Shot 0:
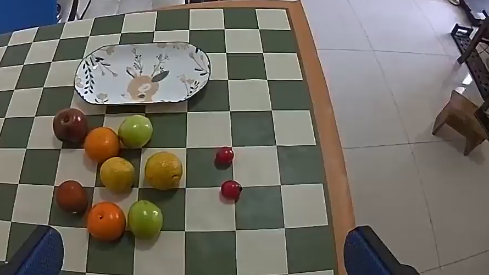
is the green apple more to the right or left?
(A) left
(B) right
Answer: A
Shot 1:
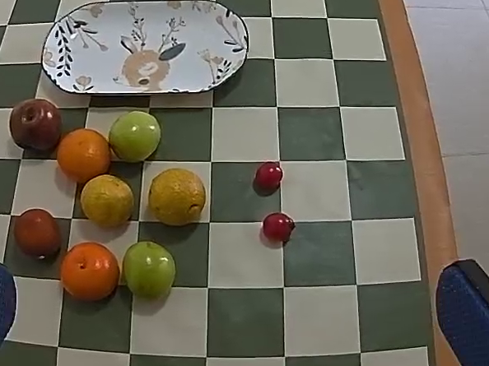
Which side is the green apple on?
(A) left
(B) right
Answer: A
